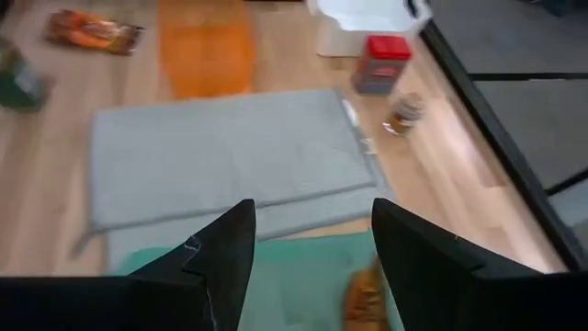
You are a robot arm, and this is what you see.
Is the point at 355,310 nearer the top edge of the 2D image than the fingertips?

No.

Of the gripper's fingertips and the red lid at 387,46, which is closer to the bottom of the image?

The gripper's fingertips are nearer the bottom of the image than the red lid at 387,46.

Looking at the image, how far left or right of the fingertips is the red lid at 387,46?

Around 12.6 cm right.

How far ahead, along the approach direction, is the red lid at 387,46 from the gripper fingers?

37.0 cm forward.

